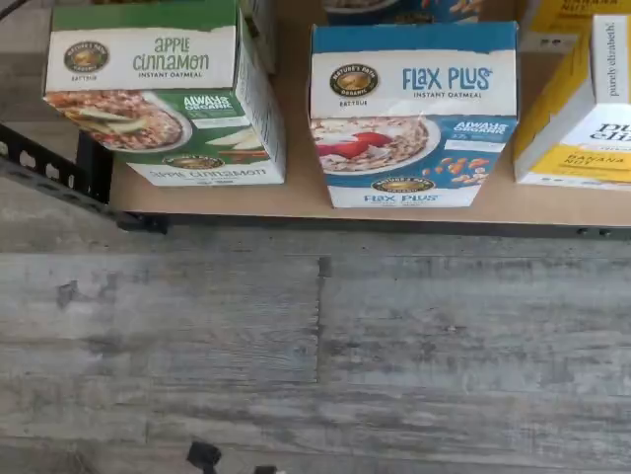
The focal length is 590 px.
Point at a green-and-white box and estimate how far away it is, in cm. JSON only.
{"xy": [165, 83], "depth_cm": 37.2}
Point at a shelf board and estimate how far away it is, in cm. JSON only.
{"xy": [503, 201], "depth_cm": 54.6}
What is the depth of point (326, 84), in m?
0.360
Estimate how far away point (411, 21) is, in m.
0.485
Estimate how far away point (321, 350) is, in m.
0.618
